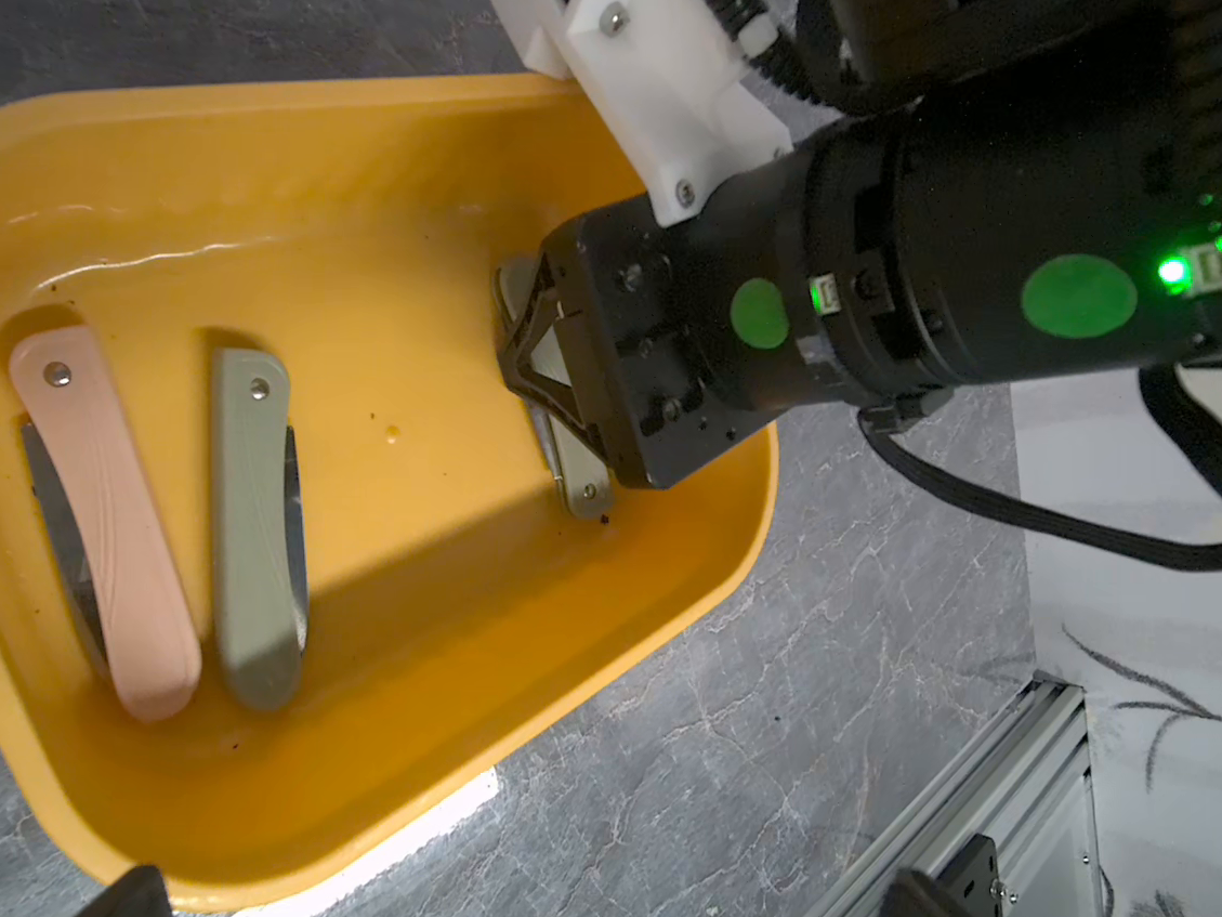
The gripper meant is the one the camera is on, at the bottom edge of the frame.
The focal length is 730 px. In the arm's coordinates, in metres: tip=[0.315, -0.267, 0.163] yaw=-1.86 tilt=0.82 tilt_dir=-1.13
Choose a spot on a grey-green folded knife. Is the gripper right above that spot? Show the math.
Grey-green folded knife: pixel (258, 532)
Going straight down, the gripper lands at: (203, 706)
Error right in the picture ≈ 0.014 m
Error up in the picture ≈ 0.046 m
Picture right, in the arm's axes = (cos(yaw), sin(yaw)) = (cos(-1.86), sin(-1.86)) = (-0.285, -0.958)
Picture up, in the arm's axes = (-sin(yaw), cos(yaw)) = (0.958, -0.285)
Move = error right × picture right + error up × picture up = 0.014 × (-0.285, -0.958) + 0.046 × (0.958, -0.285) = (0.040, -0.027) m
Target = tip + move = (0.315, -0.267) + (0.040, -0.027) = (0.355, -0.294) m
Length of the move = √(0.040² + (-0.027)²) = 0.048 m
Lined up (within 0.02 m)? 0.048 ≥ 0.02, so no
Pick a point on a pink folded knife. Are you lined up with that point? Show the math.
Pink folded knife: pixel (107, 532)
Going straight down, the gripper lands at: (203, 706)
Error right in the picture ≈ -0.025 m
Error up in the picture ≈ 0.047 m
Picture right, in the arm's axes = (cos(yaw), sin(yaw)) = (cos(-1.86), sin(-1.86)) = (-0.285, -0.958)
Picture up, in the arm's axes = (-sin(yaw), cos(yaw)) = (0.958, -0.285)
Move = error right × picture right + error up × picture up = -0.025 × (-0.285, -0.958) + 0.047 × (0.958, -0.285) = (0.052, 0.011) m
Target = tip + move = (0.315, -0.267) + (0.052, 0.011) = (0.367, -0.256) m
Length of the move = √(0.052² + 0.011²) = 0.053 m
Lined up (within 0.02 m)? 0.053 ≥ 0.02, so no
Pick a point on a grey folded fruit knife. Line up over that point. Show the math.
Grey folded fruit knife: pixel (573, 480)
Going straight down, the gripper lands at: (203, 706)
Error right in the picture ≈ 0.137 m
Error up in the picture ≈ 0.065 m
Picture right, in the arm's axes = (cos(yaw), sin(yaw)) = (cos(-1.86), sin(-1.86)) = (-0.285, -0.958)
Picture up, in the arm's axes = (-sin(yaw), cos(yaw)) = (0.958, -0.285)
Move = error right × picture right + error up × picture up = 0.137 × (-0.285, -0.958) + 0.065 × (0.958, -0.285) = (0.023, -0.150) m
Target = tip + move = (0.315, -0.267) + (0.023, -0.150) = (0.338, -0.417) m
Length of the move = √(0.023² + (-0.150)²) = 0.152 m
Lined up already (within 0.02 m)? 0.152 ≥ 0.02, so no
